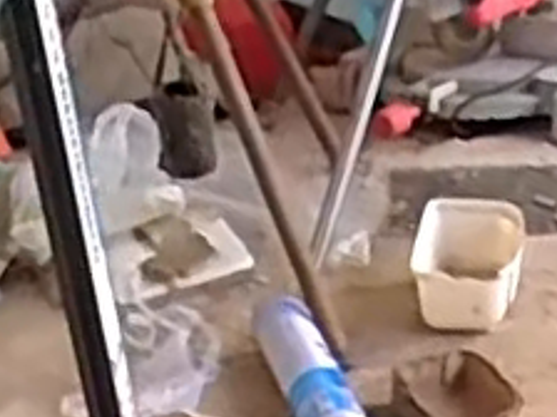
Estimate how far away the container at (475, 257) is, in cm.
171.9
